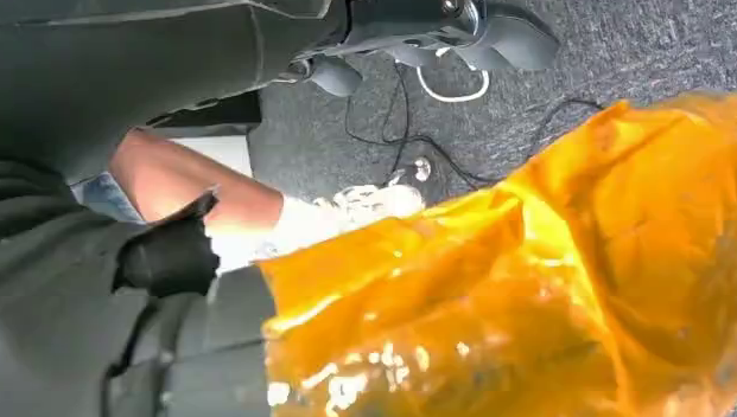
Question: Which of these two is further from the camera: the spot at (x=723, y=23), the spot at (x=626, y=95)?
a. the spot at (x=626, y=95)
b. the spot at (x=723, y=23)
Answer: a.

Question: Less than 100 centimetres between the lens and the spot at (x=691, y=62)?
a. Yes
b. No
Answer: a.

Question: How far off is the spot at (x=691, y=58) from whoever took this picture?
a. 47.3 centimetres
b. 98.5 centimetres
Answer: a.

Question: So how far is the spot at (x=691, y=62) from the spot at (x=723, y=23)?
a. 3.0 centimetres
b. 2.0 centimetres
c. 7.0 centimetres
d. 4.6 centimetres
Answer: d.

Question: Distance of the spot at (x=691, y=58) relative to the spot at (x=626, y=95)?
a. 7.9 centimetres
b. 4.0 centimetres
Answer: a.

